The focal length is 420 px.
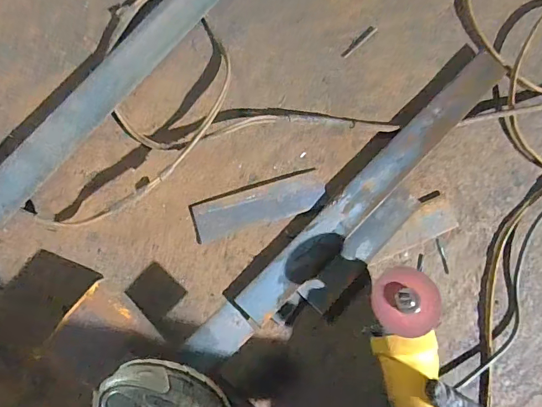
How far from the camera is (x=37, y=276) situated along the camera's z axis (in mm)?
491

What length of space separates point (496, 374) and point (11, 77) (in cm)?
72.7

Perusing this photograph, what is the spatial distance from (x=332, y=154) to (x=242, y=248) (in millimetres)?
171

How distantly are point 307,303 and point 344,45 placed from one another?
347 millimetres

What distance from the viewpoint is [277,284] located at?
1.703ft

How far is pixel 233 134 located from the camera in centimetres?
53.6

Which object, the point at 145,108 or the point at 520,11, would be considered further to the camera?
the point at 520,11

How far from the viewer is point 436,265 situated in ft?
1.834

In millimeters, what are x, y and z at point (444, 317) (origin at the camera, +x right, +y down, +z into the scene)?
(233, 153, 559)

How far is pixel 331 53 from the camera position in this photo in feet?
1.842

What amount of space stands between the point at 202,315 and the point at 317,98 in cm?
31.7

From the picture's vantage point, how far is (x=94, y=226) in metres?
0.501

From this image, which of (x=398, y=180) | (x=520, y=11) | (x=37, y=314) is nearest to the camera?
(x=37, y=314)

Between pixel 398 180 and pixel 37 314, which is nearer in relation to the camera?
pixel 37 314

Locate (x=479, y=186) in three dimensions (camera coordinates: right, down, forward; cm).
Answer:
(28.9, -2.3, 57.7)

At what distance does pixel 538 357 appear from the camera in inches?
22.52

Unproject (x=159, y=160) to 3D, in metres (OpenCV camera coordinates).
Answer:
(-0.139, -0.054, 0.519)

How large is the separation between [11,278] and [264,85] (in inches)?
15.25

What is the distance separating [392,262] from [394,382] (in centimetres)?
14.6

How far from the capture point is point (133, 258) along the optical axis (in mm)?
511

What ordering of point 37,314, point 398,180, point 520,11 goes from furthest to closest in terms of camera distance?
point 520,11
point 398,180
point 37,314

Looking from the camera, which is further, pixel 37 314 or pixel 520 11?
pixel 520 11

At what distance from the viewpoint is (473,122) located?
572mm
